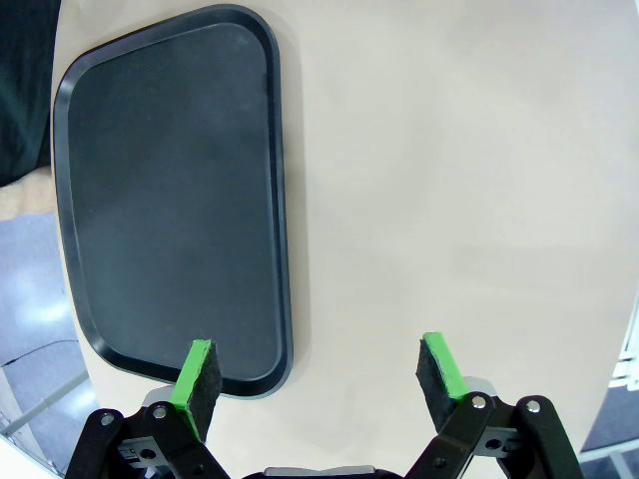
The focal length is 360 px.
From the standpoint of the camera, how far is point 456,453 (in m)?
0.07

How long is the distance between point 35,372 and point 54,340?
596mm

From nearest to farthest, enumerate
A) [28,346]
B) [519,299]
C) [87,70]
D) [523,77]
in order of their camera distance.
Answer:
1. [523,77]
2. [519,299]
3. [87,70]
4. [28,346]

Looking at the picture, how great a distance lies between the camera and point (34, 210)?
41.7cm

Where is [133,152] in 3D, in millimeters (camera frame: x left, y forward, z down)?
(171, 297, -88)

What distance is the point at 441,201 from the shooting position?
0.25 m

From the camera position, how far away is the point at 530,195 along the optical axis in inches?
9.15

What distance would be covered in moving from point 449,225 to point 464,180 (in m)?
0.04

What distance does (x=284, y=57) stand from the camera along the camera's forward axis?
25.1 centimetres

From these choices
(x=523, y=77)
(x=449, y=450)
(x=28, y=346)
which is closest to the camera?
(x=449, y=450)

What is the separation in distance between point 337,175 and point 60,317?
6.868 ft

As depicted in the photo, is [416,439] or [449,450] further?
[416,439]

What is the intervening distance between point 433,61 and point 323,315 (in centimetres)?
21.6

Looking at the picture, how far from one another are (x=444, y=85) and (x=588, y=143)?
12.2 centimetres

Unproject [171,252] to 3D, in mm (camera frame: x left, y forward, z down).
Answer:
(134, 311, 6)

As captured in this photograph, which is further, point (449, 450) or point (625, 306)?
point (625, 306)

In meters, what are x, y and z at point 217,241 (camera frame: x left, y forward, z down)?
(0.085, 0.296, -0.004)

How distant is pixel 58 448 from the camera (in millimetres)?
2231

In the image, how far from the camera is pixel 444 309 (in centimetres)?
26.8

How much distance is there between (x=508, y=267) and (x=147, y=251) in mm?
315

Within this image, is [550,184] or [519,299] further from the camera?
[519,299]

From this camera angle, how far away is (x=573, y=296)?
240mm

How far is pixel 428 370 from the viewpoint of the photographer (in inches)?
4.58
